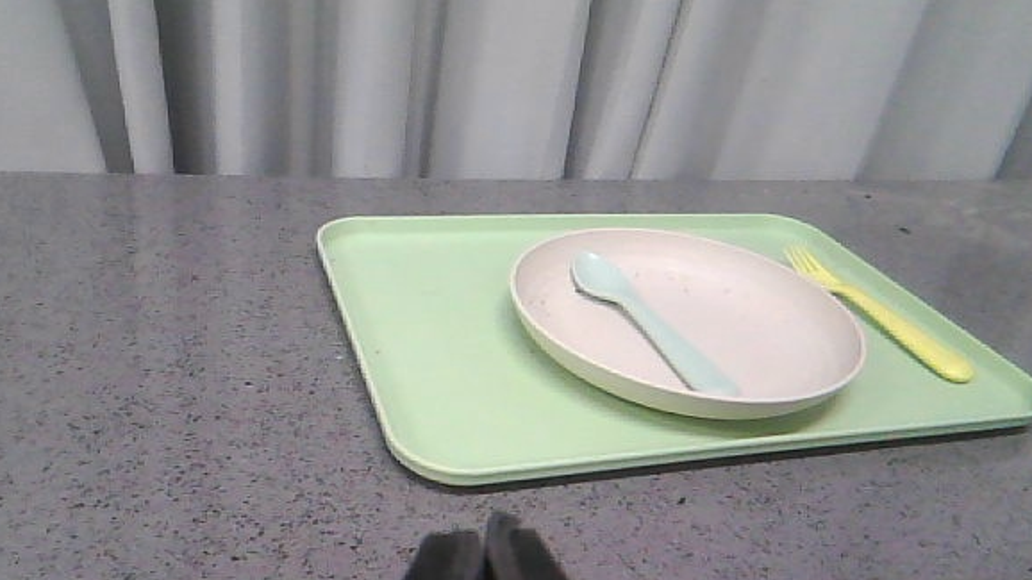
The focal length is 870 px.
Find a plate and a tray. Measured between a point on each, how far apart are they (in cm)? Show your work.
Plate: at (774, 331), depth ≈ 52.6 cm
Tray: at (475, 407), depth ≈ 43.4 cm
Gap across the image ≈ 18.4 cm
Depth gap = 52.6 - 43.4 = 9.2 cm
Straight-line distance = sqrt(gap across the image^2 + depth gap^2) = sqrt(18.4^2 + 9.2^2) = 20.6 cm
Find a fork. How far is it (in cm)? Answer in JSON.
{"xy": [952, 366], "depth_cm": 51.6}
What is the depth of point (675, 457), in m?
0.405
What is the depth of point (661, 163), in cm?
76.0
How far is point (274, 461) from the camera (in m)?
0.385
